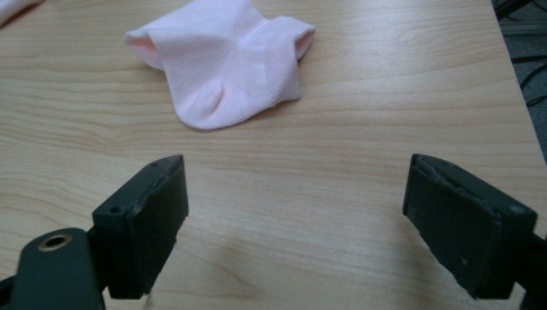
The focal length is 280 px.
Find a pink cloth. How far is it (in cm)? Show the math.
Pixel: (226, 53)
Edge pixels: (168, 81), (308, 24)
Apparent size = √((308 - 168)² + (81 - 24)²) = 151 px
True size ≈ 9.0 cm
Depth = focal length · true size / apparent size = 280 · 9.0 / 151 = 16.7 cm
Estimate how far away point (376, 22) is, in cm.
18.2
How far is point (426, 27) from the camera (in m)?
0.17
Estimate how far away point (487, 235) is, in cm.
6.0
